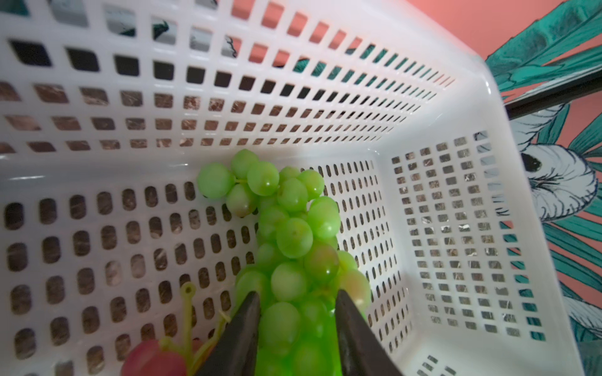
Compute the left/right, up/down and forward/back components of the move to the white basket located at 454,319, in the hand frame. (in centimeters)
Right 15.1cm, down 11.1cm and forward 6.1cm
